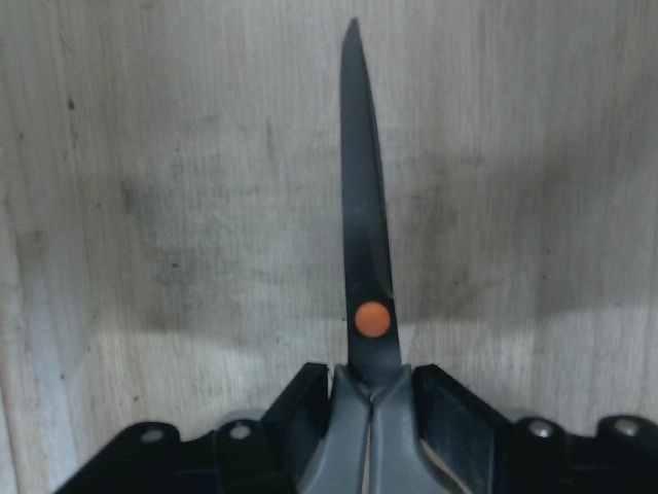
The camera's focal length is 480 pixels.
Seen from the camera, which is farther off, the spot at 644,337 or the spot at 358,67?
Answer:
The spot at 644,337
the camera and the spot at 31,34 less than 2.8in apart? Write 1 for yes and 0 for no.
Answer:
0
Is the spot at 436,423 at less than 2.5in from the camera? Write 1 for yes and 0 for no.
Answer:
0
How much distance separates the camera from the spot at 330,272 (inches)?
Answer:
Around 7in
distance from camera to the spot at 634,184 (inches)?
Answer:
Around 7in
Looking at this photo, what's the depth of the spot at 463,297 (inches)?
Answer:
Around 7in
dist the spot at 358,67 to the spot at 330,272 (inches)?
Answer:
Around 3in
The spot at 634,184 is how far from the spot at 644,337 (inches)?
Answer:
Around 2in
